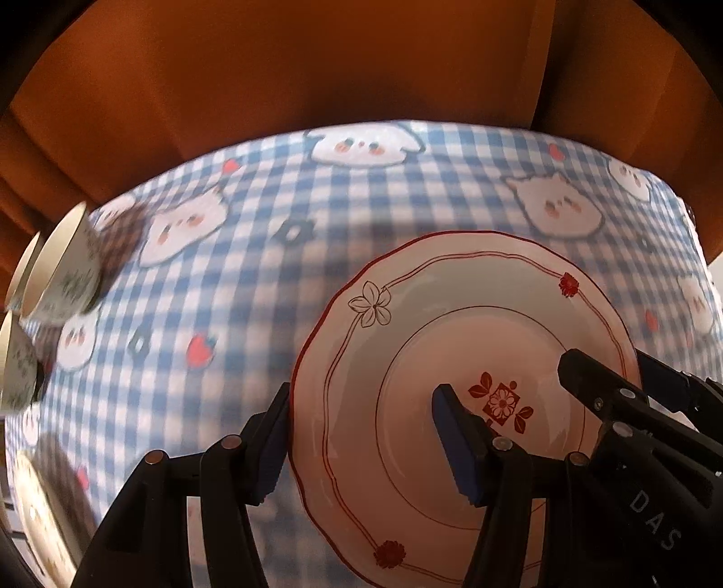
[request] Give me the depth of the surface at (522, 111).
[reply] 7.7 inches.
[request] Could you estimate how far the surface at (515, 330) is from the camera?
[reply] 5.1 inches.
[request] Would the surface at (448, 493) be more than 3 inches from the camera in this shot?
[reply] Yes.
